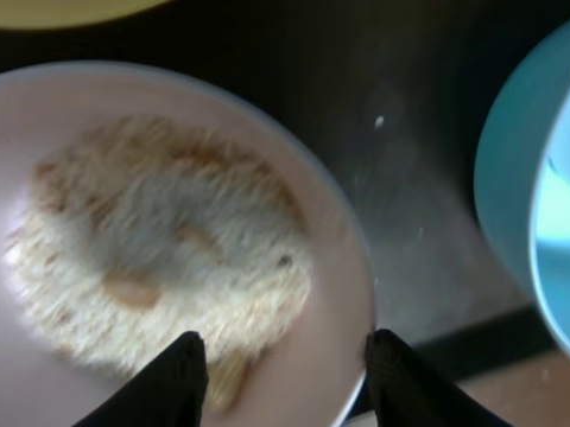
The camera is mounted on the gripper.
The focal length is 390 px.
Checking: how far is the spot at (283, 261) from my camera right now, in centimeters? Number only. 12.1
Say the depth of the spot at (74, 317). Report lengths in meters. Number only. 0.121
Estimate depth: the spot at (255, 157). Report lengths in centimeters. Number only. 11.2
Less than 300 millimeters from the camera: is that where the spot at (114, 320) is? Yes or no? yes
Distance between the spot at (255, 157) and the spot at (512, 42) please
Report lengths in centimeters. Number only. 8.8
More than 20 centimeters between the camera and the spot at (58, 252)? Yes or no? no
